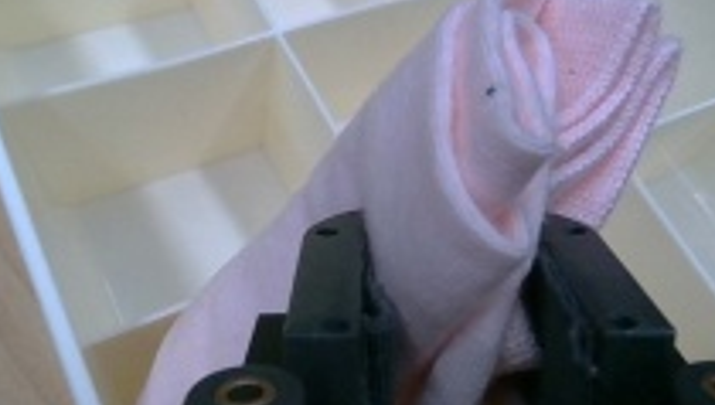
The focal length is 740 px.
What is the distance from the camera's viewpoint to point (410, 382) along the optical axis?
8.9cm

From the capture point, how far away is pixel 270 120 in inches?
8.03

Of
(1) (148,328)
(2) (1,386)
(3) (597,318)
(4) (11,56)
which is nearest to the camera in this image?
(3) (597,318)

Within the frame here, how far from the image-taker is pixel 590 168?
9.3 cm

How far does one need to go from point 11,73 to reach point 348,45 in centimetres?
10.0

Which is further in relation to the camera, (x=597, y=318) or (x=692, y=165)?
(x=692, y=165)

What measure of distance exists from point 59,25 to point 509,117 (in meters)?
0.181

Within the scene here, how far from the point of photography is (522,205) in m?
0.082

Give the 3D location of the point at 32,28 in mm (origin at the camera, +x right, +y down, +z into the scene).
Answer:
(-94, -50, 218)

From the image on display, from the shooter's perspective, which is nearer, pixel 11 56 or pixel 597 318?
pixel 597 318

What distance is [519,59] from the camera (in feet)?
0.273

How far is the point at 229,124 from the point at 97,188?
0.126 ft

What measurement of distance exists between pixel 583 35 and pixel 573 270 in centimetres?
3.0

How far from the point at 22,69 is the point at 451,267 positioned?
0.588ft

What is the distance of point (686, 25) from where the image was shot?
225mm

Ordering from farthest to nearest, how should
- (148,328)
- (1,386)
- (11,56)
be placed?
(11,56) → (1,386) → (148,328)

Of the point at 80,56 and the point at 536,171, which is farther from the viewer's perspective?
the point at 80,56

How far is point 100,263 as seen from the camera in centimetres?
19.2

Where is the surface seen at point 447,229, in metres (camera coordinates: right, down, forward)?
(0.010, 0.003, 0.082)

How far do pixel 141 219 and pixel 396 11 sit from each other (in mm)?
88

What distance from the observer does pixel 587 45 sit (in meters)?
0.091

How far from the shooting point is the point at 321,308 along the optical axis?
0.075 meters

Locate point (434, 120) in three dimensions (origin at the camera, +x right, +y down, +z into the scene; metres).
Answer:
(0.009, -0.009, 0.084)
